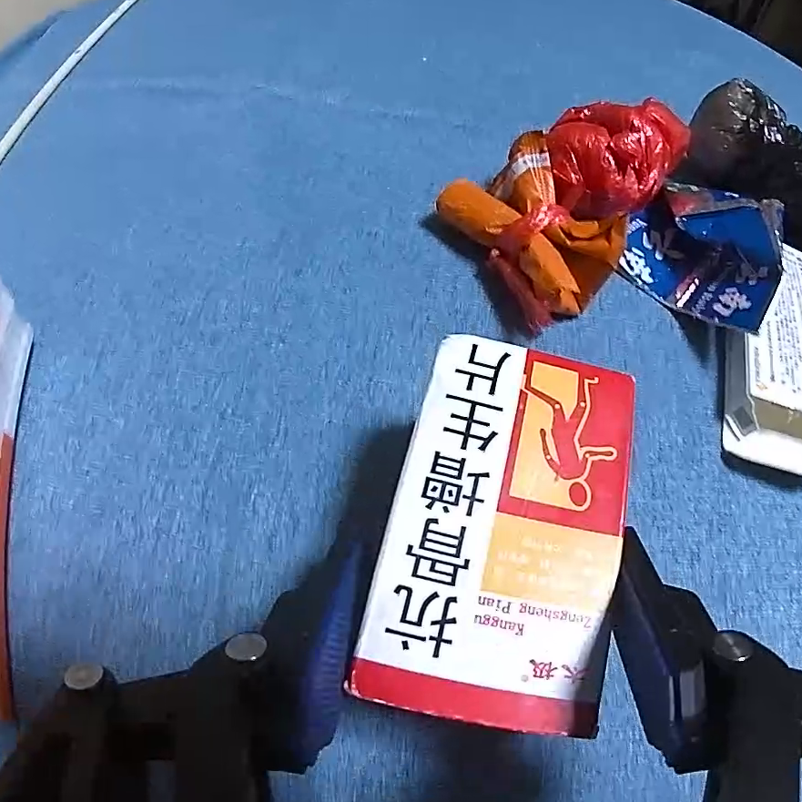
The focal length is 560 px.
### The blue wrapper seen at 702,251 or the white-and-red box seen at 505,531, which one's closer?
white-and-red box

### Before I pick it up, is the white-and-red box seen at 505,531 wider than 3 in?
no

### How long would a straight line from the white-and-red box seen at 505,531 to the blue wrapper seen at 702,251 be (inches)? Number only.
6.5

